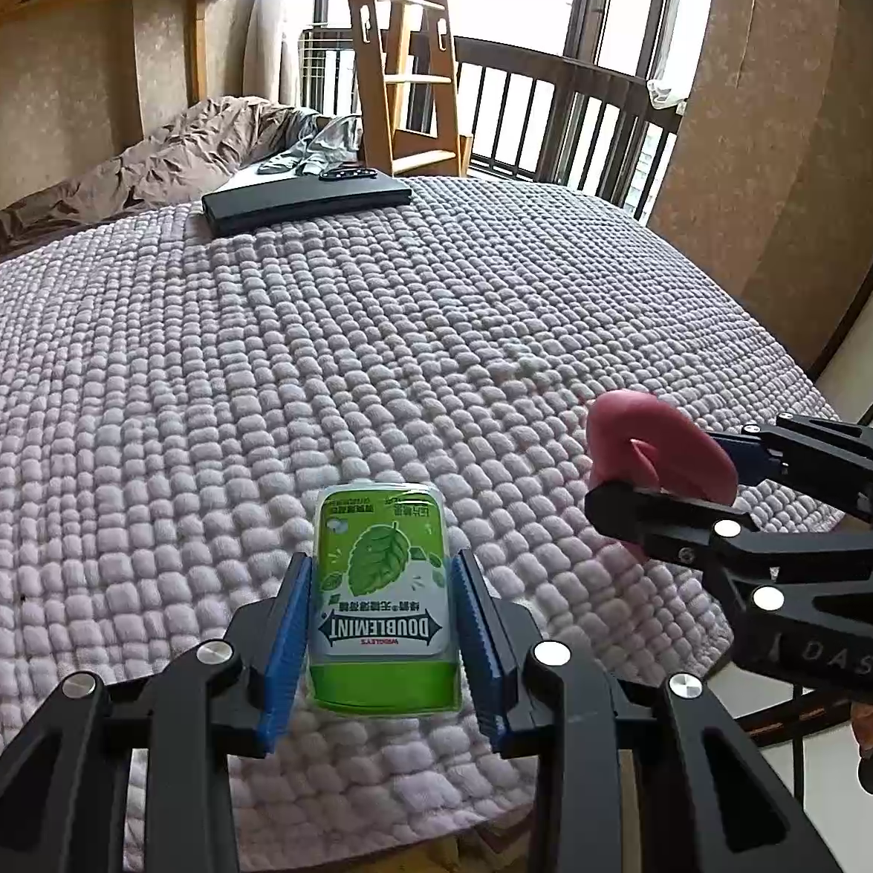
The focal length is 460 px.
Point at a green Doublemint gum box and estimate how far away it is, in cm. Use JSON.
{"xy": [379, 599], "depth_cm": 10.5}
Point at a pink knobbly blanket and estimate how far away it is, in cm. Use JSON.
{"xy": [234, 391], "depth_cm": 19.3}
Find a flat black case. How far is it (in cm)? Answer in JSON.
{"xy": [302, 201], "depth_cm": 29.5}
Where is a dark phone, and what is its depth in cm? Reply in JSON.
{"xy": [347, 173], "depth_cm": 33.7}
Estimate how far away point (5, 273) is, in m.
0.27
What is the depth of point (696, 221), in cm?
86.2
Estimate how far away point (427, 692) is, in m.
0.09
